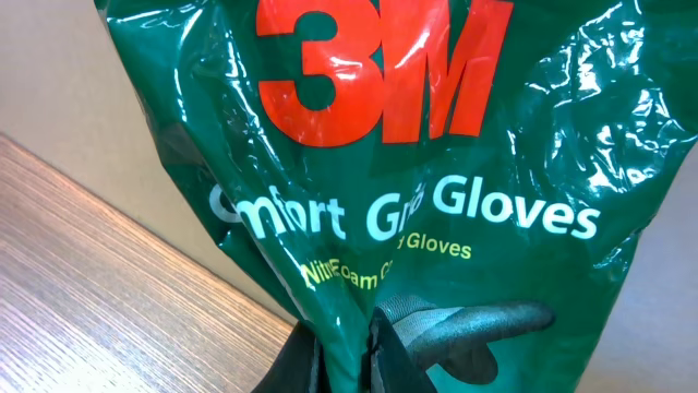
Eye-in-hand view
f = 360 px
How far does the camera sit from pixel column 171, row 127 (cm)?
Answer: 6.6cm
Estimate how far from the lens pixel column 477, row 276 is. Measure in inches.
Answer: 3.4in
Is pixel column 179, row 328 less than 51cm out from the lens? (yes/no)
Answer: yes
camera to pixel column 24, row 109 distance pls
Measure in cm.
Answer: 37.6cm
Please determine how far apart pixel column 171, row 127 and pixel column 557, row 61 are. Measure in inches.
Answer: 3.0in
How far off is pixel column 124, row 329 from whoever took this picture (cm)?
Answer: 27.8cm
